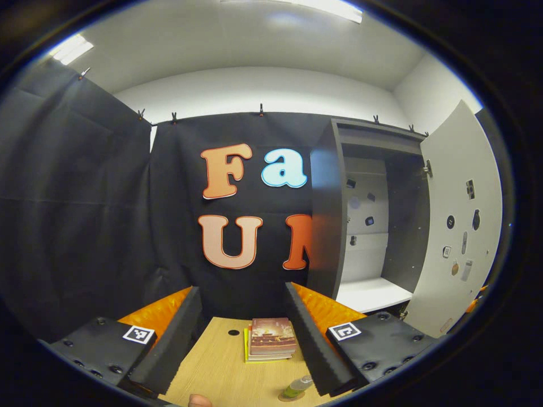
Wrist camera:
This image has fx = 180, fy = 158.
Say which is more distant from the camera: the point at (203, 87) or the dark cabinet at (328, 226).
the point at (203, 87)

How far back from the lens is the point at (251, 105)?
about 104.6 centimeters

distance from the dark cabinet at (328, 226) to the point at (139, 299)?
about 91.3 centimeters

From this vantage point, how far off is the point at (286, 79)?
about 128.6 centimeters

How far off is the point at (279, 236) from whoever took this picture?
about 88.8 centimeters

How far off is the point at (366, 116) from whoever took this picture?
about 122.8 centimeters

